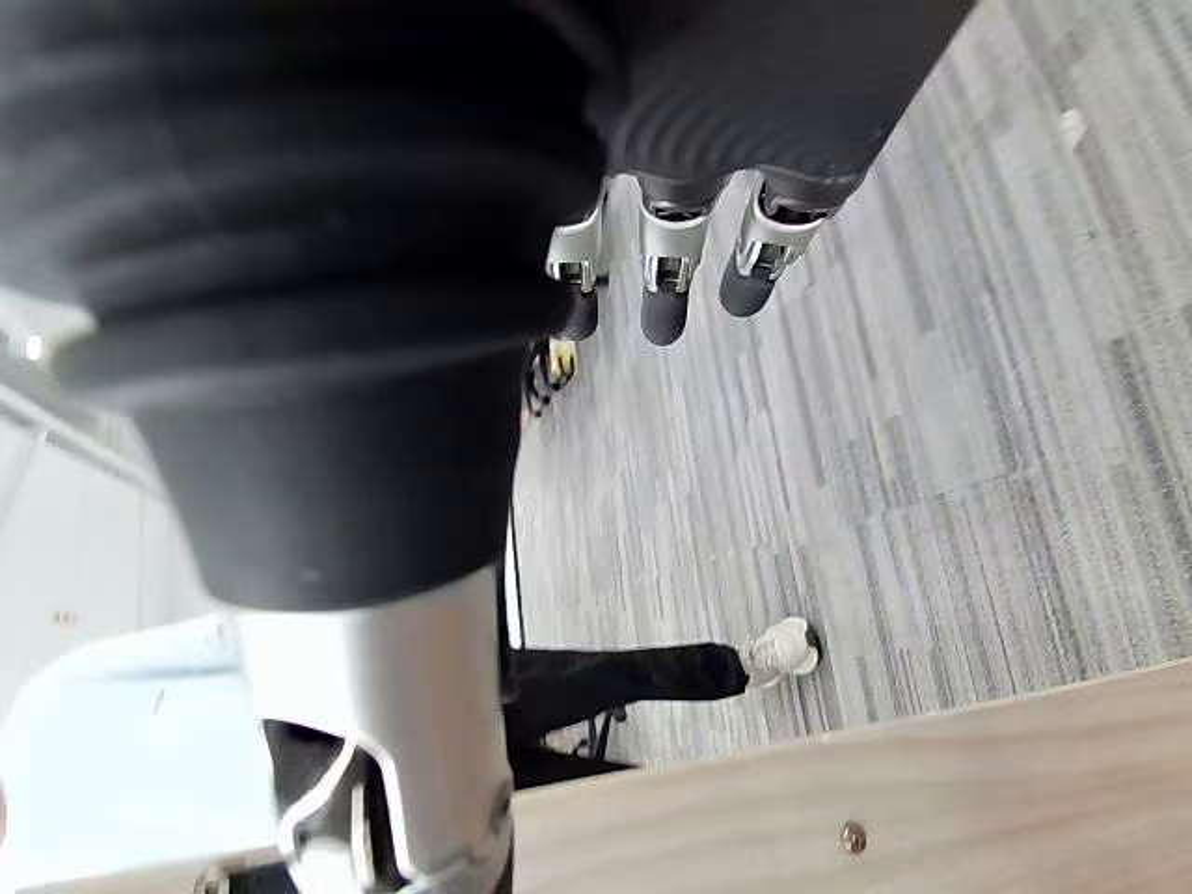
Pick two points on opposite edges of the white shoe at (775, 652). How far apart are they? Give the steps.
Actual size ~ 14.5 cm
Opposite edges: (742, 664), (818, 638)
Size in pixels = sqrt((818 - 742)**2 + (664 - 638)**2) = 80 px
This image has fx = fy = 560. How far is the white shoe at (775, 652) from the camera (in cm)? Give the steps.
Depth = focal length * actual size / size in pixels = 560 * 14.5 / 80 = 101.5 cm
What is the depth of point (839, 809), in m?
0.229
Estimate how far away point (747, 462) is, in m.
1.232
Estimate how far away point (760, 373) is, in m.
1.212
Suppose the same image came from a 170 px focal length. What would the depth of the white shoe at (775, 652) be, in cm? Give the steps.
Depth = focal length * actual size / size in pixels = 170 * 14.5 / 80 = 30.8 cm
